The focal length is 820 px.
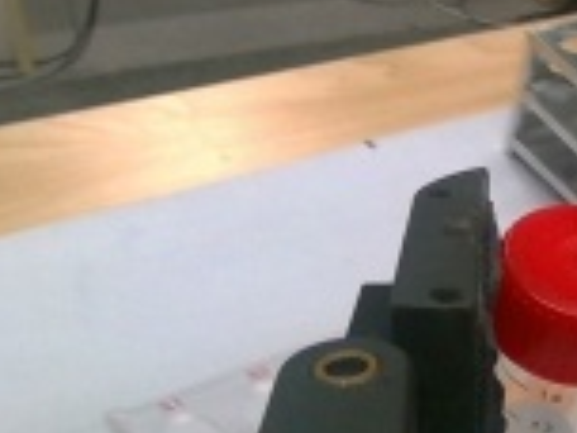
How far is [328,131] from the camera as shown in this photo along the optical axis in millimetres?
464

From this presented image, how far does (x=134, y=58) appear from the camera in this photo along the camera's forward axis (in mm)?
1690

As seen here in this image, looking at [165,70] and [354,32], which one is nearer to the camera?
[165,70]

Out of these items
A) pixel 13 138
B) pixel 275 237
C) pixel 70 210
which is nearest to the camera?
pixel 275 237

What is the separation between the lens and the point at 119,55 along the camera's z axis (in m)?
1.70

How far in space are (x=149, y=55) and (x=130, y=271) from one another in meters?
1.39

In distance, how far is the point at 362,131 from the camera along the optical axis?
1.523 ft

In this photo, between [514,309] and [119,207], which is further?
[119,207]

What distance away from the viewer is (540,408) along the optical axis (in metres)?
0.10

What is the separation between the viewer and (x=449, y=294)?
0.245ft

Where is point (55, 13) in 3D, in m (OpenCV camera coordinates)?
(-0.446, -0.403, 1.788)

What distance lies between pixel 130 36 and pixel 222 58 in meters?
0.19

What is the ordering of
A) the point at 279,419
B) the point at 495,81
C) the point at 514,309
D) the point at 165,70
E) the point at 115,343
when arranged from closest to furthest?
the point at 279,419
the point at 514,309
the point at 115,343
the point at 495,81
the point at 165,70

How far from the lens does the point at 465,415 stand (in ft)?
0.24

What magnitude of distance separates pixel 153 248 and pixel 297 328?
74 mm

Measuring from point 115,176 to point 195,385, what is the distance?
15.0cm

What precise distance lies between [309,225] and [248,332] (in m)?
0.07

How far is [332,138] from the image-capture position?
1.503ft

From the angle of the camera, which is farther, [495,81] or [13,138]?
[495,81]

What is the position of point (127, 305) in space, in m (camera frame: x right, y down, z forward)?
(-0.061, 0.035, 0.347)

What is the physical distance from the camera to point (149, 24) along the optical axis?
5.863ft

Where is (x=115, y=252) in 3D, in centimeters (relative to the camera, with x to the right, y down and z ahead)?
(-6.9, 1.5, 36.8)
